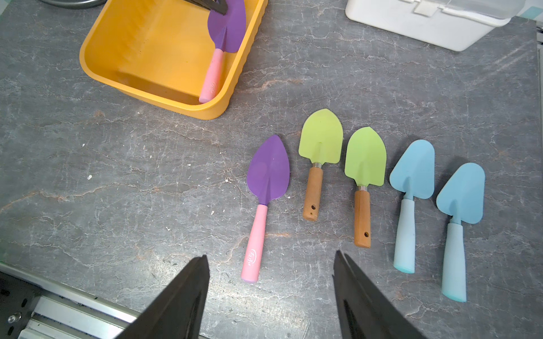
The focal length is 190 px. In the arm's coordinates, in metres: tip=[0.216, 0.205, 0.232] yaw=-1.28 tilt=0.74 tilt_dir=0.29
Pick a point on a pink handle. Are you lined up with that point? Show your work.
Pink handle: pixel (253, 254)
Where the gripper would land, going straight down: (268, 238)
Offset right in the picture ≈ -0.021 m
Offset up in the picture ≈ -0.020 m
Picture right, in the arm's axes = (cos(yaw), sin(yaw)) = (cos(-1.28), sin(-1.28)) = (0.287, -0.958)
Picture up, in the arm's axes = (-sin(yaw), cos(yaw)) = (0.958, 0.287)
Move = offset right × picture right + offset up × picture up = -0.021 × (0.287, -0.958) + (-0.020) × (0.958, 0.287) = (-0.025, 0.014) m
Target = tip + move = (0.216, 0.205) + (-0.025, 0.014) = (0.191, 0.219) m
Distance to move = √((-0.025)² + 0.014²) = 0.029 m
Lined up (within 0.02 m)? 0.029 ≥ 0.02, so no
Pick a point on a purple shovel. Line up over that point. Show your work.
Purple shovel: pixel (268, 173)
Where the gripper would land, going straight down: (268, 238)
Offset right in the picture ≈ 0.000 m
Offset up in the picture ≈ 0.098 m
Picture right, in the arm's axes = (cos(yaw), sin(yaw)) = (cos(-1.28), sin(-1.28)) = (0.287, -0.958)
Picture up, in the arm's axes = (-sin(yaw), cos(yaw)) = (0.958, 0.287)
Move = offset right × picture right + offset up × picture up = 0.000 × (0.287, -0.958) + 0.098 × (0.958, 0.287) = (0.094, 0.028) m
Target = tip + move = (0.216, 0.205) + (0.094, 0.028) = (0.310, 0.233) m
Distance to move = √(0.094² + 0.028²) = 0.098 m
Lined up to begin with (within 0.02 m)? 0.098 ≥ 0.02, so no
